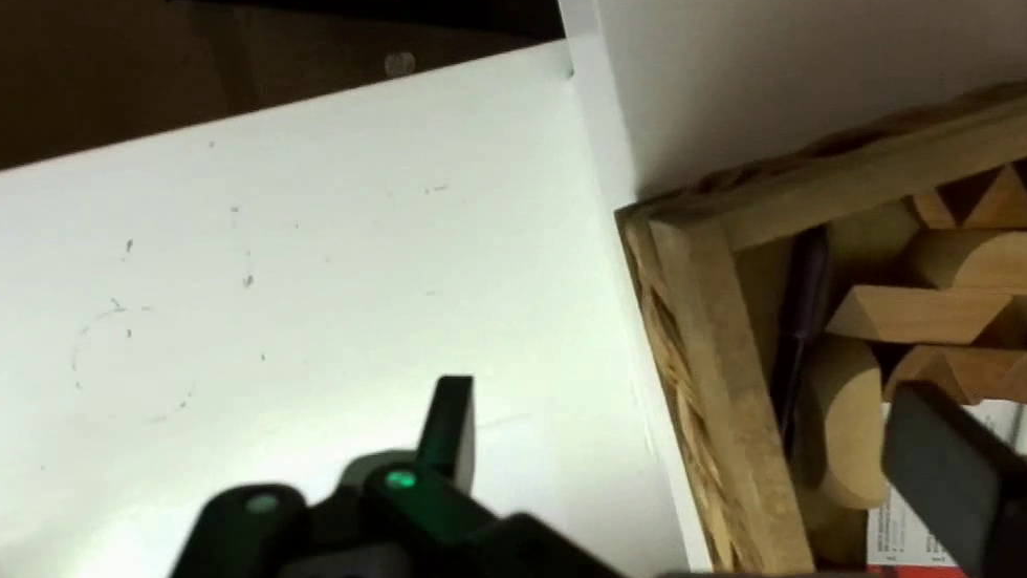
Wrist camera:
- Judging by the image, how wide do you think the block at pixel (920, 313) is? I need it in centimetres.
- 2.1 cm.
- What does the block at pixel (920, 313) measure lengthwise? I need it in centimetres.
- 6.1 cm.
